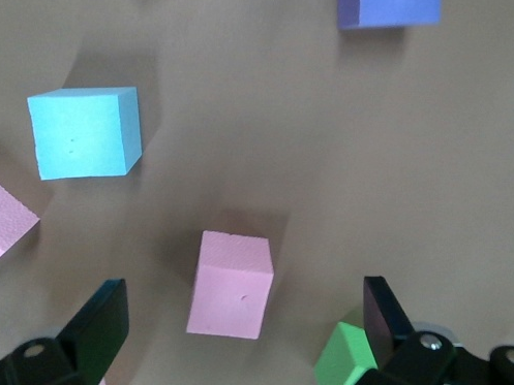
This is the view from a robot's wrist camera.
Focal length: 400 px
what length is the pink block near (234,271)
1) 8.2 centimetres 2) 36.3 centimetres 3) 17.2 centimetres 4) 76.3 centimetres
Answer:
1) 8.2 centimetres
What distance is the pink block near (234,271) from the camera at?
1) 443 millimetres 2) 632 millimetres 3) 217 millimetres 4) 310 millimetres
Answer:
4) 310 millimetres
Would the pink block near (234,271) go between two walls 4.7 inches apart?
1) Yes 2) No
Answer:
1) Yes
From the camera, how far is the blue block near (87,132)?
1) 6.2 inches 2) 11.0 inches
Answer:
2) 11.0 inches
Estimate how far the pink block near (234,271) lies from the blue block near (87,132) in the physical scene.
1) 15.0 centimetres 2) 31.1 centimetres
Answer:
1) 15.0 centimetres
